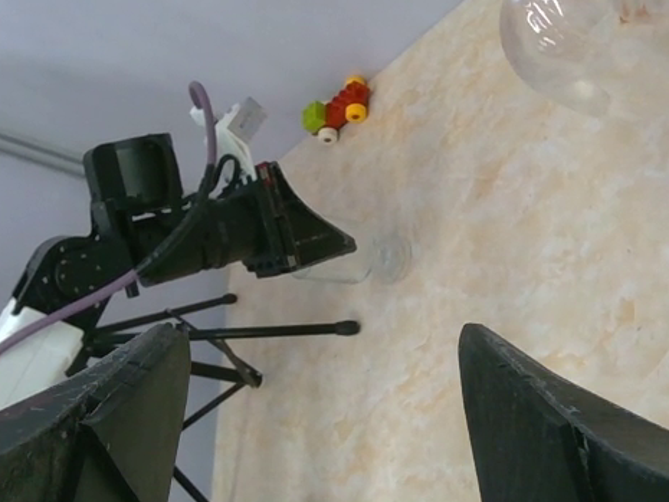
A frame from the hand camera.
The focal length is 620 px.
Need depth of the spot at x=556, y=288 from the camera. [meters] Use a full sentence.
The range from the camera to the spot at x=556, y=288 is 0.514 m.
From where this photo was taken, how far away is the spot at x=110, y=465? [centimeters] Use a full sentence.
The range from the camera to the spot at x=110, y=465 is 9.8 cm.
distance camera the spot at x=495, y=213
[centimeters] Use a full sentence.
Seen from the camera, the spot at x=495, y=213 lies at a depth of 59.4 cm.
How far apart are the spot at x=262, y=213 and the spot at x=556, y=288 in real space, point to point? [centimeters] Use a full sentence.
Taking depth into account, the spot at x=262, y=213 and the spot at x=556, y=288 are 25.5 cm apart.
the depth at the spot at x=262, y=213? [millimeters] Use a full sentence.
Seen from the camera, the spot at x=262, y=213 lies at a depth of 539 mm.
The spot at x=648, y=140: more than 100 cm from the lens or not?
no
